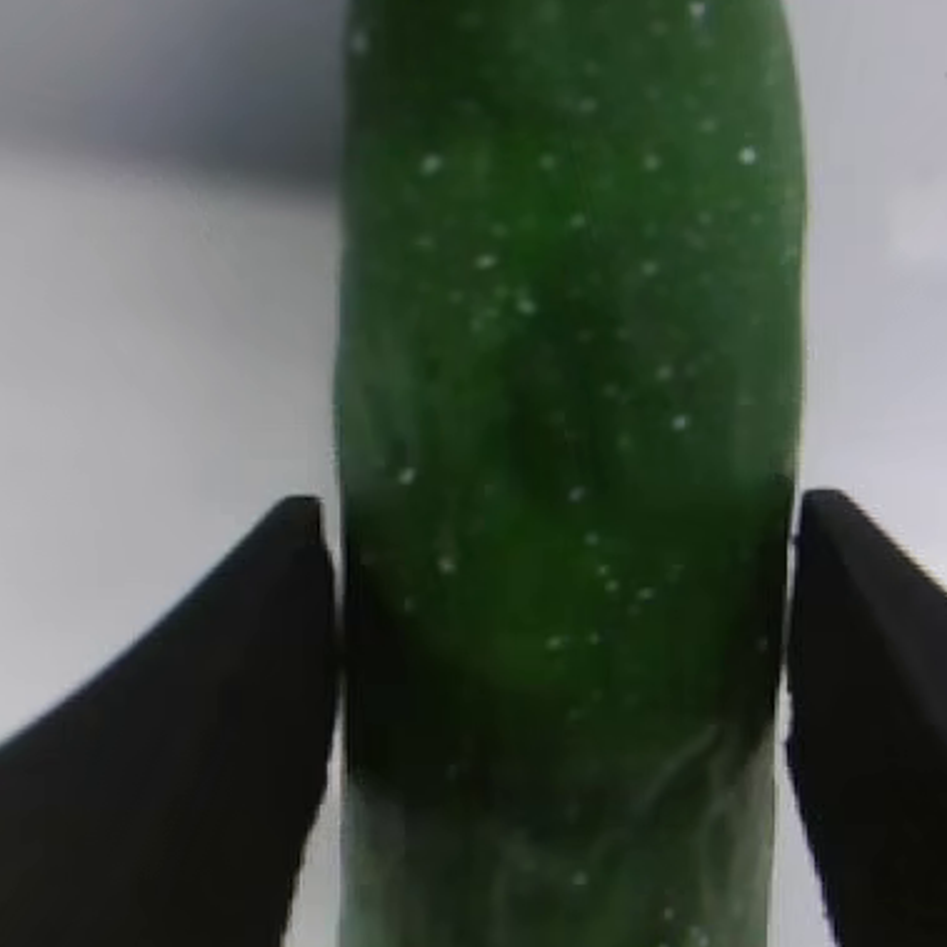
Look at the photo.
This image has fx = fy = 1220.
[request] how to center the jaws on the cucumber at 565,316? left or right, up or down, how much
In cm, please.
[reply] right by 0.0 centimetres, then up by 3.5 centimetres
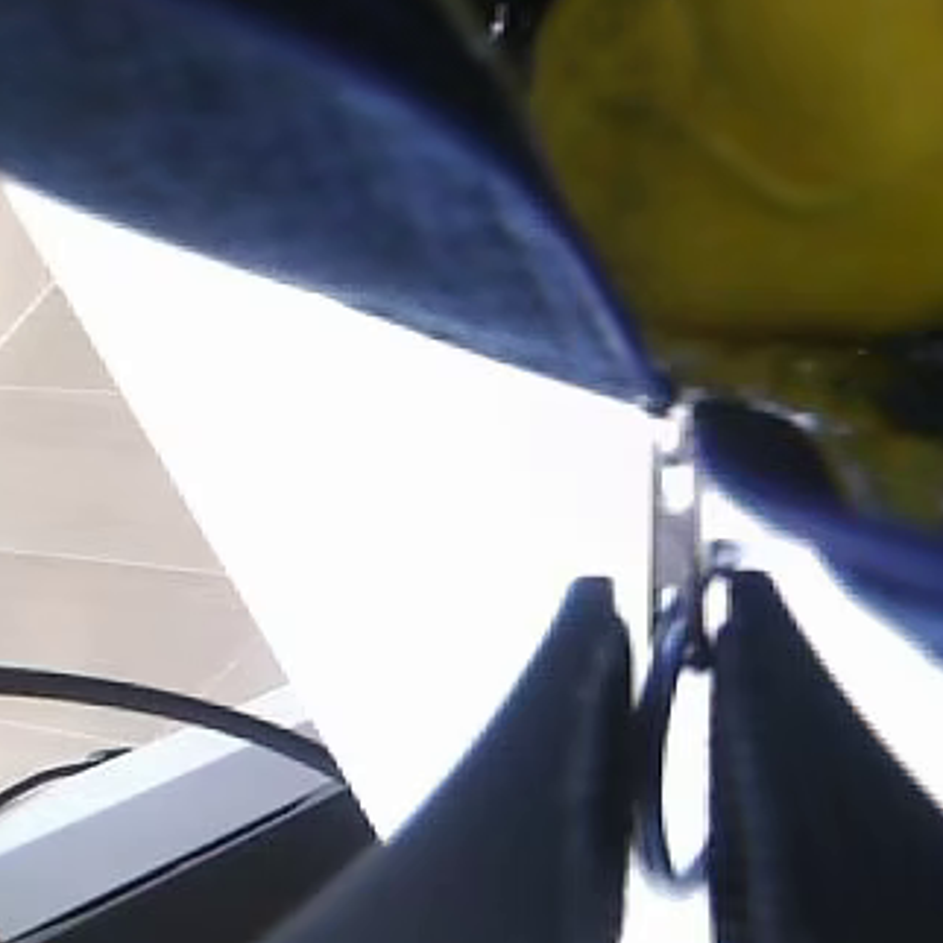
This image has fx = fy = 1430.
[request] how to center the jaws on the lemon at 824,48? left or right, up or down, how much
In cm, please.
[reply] right by 1.5 centimetres, then up by 4.7 centimetres
